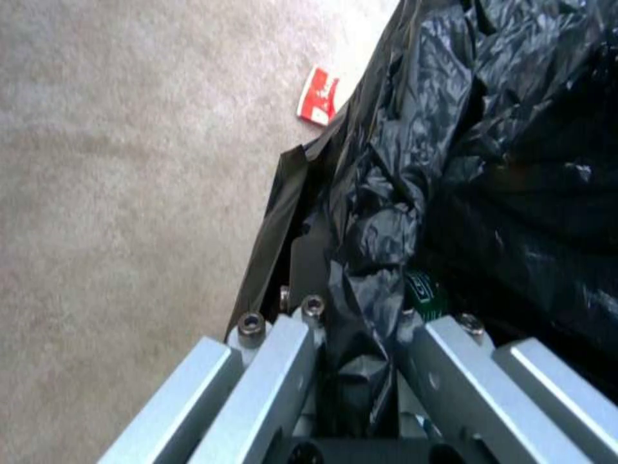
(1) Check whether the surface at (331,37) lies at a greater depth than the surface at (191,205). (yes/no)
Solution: Yes.
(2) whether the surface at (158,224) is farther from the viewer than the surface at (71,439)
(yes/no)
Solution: Yes.
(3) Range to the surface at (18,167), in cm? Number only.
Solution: 40.4
